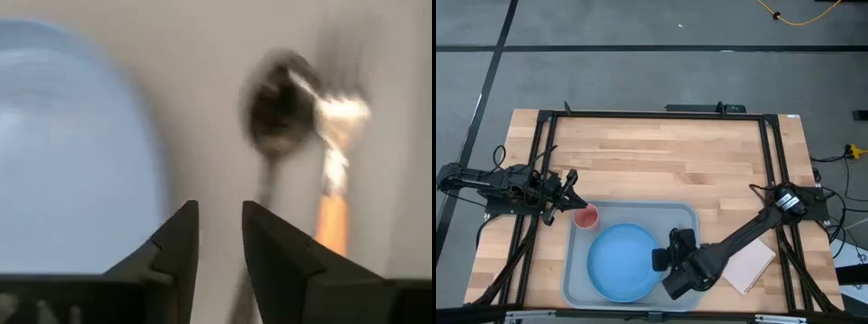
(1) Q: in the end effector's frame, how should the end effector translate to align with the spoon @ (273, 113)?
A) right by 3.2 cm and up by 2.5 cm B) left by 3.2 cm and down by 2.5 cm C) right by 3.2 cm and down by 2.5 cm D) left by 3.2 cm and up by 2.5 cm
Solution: A
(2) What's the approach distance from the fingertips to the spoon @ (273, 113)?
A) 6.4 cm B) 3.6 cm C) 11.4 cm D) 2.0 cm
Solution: A
